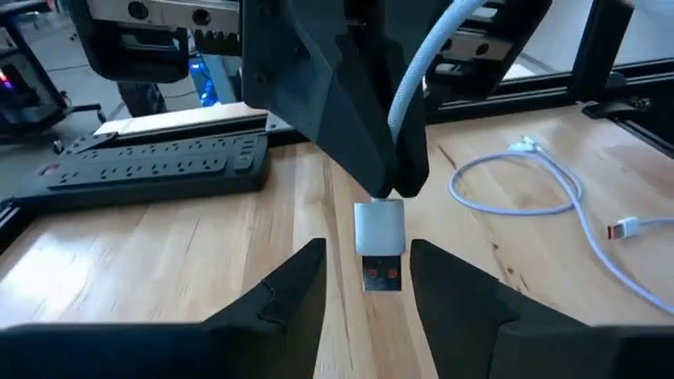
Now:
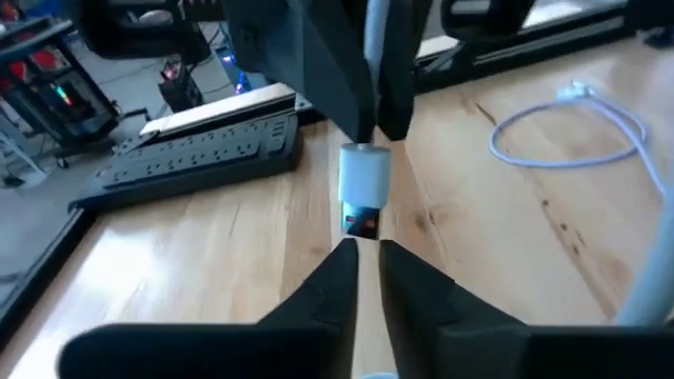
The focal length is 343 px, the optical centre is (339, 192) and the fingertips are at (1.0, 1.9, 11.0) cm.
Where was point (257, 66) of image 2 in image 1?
[264, 104]
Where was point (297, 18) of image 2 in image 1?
[319, 73]
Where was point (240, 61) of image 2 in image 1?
[249, 98]
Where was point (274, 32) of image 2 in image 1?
[286, 75]
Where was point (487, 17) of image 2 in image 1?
[463, 79]
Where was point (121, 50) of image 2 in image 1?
[124, 70]
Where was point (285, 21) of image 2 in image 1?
[298, 67]
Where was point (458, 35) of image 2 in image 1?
[436, 89]
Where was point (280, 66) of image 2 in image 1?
[291, 110]
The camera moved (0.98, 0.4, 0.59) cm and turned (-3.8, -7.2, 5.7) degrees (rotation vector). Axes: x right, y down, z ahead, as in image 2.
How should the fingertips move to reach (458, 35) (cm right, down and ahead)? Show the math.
Same point in image 1: (436, 89)
Lens distortion: small
Corrected for the turn = (436, 89) rotated by (3.8, 7.2, -5.7) degrees = (475, 46)
Disparity in x = 475 - 458 = 17 px
Pixels from centre = 475 - 339 = 136 px
Depth = (focal length * move right - pixels from centre * move ahead) / disparity = (343 * 0.98 - 136 * 0.59) / 17 = (336.14 - 80.24) / 17 = 255.9 / 17 = 15.1 cm
Right of the camera = (x - centre x) * depth / focal length = (458 - 339) * 15.1 / 343 = 5.2 cm
Down from the camera = (y - centre y) * depth / focal length = (35 - 192) * 15.1 / 343 = -6.9 cm
From the fingertips = (right, down, depth) - fingertips = (5.2, -6.9, 15.1) - (1.0, 1.9, 11.0) = (4.2, -8.8, 4.1) cm
Would closing now pinch that exact spot? no
